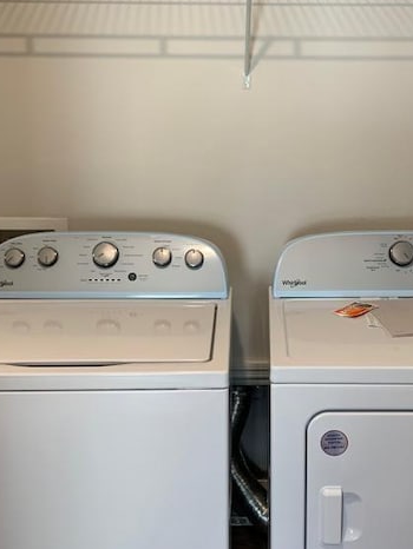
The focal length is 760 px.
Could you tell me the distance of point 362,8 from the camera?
208 cm

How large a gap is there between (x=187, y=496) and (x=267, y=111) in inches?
43.8

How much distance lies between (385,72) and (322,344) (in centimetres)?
91

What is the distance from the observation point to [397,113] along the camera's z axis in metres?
2.14

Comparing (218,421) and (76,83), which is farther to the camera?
(76,83)

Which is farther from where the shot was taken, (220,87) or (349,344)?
(220,87)

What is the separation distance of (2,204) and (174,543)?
3.75 ft

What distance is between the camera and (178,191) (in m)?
2.23

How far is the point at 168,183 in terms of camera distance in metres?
2.23

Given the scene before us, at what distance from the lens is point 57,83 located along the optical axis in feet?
7.13

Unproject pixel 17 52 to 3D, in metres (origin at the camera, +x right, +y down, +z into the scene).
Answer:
(-0.52, -0.61, 2.15)

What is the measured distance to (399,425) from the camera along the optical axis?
151 cm

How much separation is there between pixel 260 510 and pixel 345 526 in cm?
72

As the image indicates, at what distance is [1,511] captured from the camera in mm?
1592

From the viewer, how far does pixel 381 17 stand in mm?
2080

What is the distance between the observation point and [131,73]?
215 cm

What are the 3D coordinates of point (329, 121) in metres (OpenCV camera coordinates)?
(0.35, -0.44, 2.15)

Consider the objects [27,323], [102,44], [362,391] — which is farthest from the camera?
[102,44]

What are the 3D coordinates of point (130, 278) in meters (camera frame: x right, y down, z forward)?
(-0.19, 0.01, 1.98)

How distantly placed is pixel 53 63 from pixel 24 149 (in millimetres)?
256

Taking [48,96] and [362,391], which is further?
[48,96]

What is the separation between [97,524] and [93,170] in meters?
1.04

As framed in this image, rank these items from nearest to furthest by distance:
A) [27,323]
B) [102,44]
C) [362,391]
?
[362,391]
[27,323]
[102,44]
